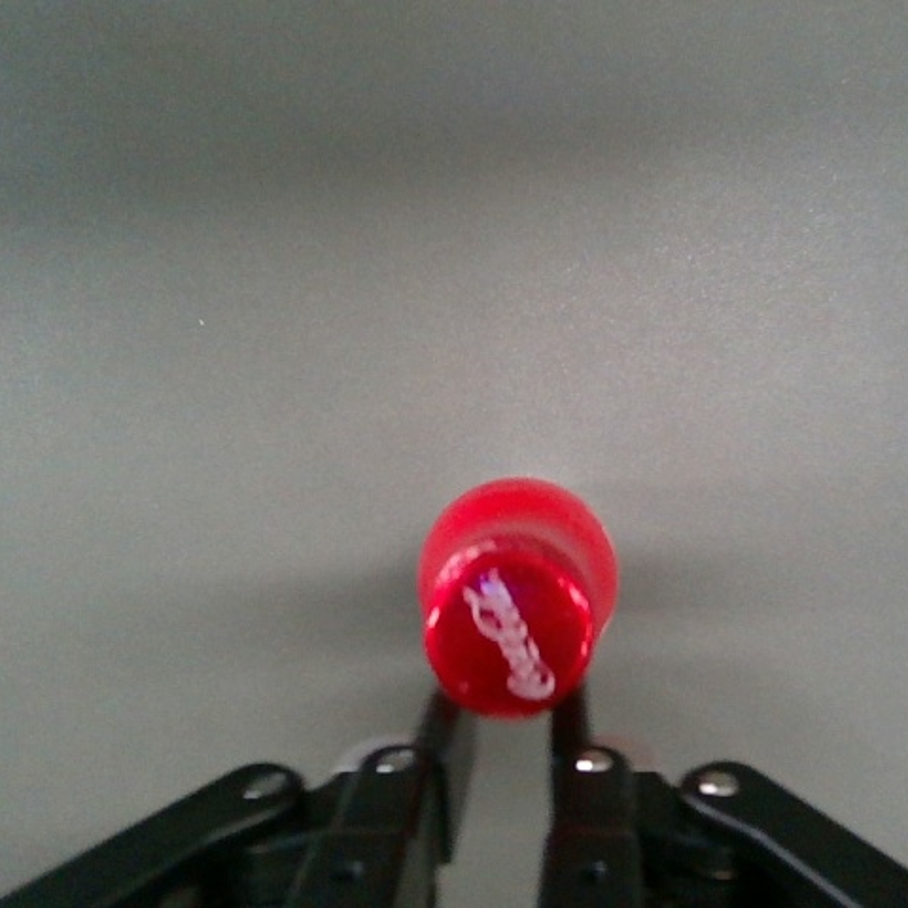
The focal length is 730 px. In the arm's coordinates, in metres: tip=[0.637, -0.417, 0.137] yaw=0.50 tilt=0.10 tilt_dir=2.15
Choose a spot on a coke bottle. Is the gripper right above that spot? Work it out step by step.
Coke bottle: pixel (511, 598)
Going straight down, the gripper lands at: (503, 705)
Gap right in the image ≈ 0.003 m
Gap up in the image ≈ 0.026 m
Image right, in the arm's axes = (cos(yaw), sin(yaw)) = (cos(0.50), sin(0.50)) = (0.878, 0.479)
Image up, in the arm's axes = (-sin(yaw), cos(yaw)) = (-0.479, 0.878)
Move = gap right × image right + gap up × image up = 0.003 × (0.878, 0.479) + 0.026 × (-0.479, 0.878) = (-0.010, 0.024) m
Goal = tip + move = (0.637, -0.417) + (-0.010, 0.024) = (0.627, -0.393) m
Distance to move = √((-0.010)² + 0.024²) = 0.026 m
Lined up (within 0.02 m)? 0.026 ≥ 0.02, so no
